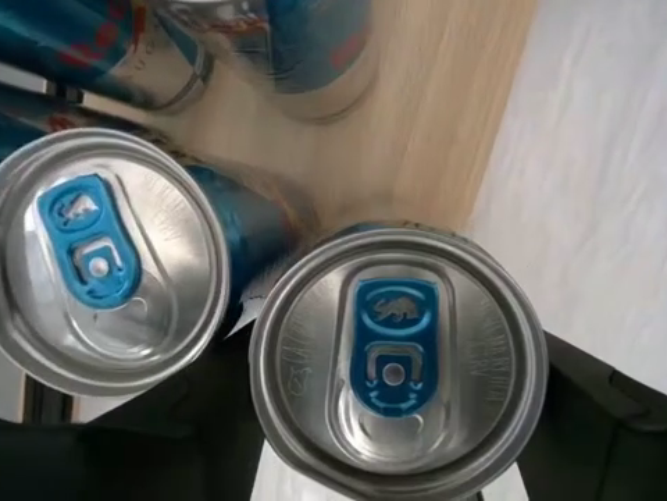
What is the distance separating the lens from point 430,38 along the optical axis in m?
0.199

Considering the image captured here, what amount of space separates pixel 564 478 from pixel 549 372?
0.054ft

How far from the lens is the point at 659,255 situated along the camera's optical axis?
0.793 ft

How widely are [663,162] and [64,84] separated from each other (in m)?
0.278

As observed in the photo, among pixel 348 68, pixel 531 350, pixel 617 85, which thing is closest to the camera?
pixel 531 350

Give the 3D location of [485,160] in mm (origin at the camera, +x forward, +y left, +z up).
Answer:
(203, -69, 40)

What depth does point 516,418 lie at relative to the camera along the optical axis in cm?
7.3

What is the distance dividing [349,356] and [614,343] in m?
0.234

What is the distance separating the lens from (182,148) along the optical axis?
0.710 ft

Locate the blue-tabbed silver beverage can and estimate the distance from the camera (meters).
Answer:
(398, 365), 0.076 meters

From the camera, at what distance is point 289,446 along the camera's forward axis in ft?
0.243

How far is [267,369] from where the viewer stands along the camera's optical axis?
0.077m

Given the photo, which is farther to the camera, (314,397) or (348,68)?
(348,68)

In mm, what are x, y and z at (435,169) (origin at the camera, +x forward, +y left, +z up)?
(206, -46, 37)

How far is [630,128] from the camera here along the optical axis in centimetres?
23.6

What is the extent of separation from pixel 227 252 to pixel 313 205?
5.15 inches

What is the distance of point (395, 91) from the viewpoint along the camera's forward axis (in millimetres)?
203

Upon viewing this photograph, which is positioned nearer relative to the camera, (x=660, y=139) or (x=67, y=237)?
(x=67, y=237)
